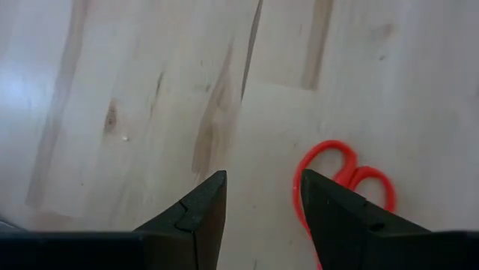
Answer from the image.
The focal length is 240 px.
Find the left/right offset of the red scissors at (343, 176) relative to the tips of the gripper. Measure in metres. It's 0.048 metres right.
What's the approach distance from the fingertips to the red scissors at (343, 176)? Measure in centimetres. Around 2.5 centimetres forward.
